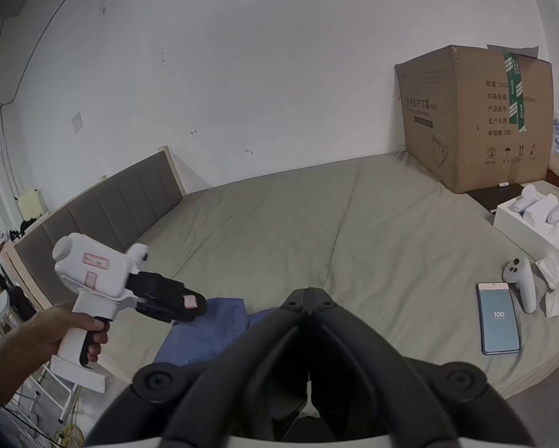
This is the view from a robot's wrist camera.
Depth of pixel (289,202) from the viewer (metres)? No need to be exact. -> Looks like 0.87 metres.
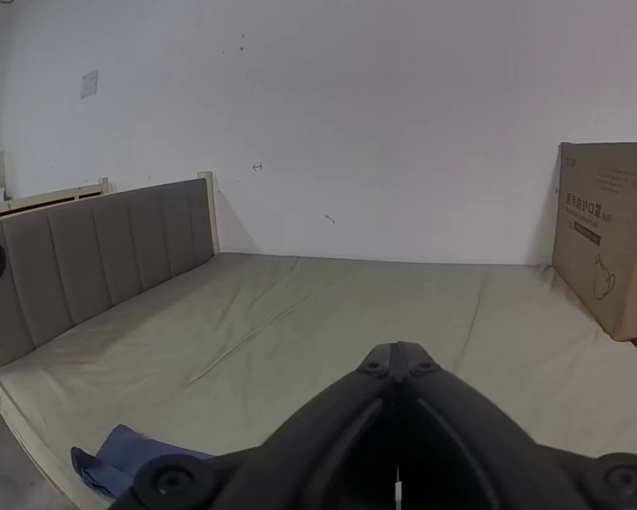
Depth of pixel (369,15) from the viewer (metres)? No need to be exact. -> Looks like 1.04 metres.
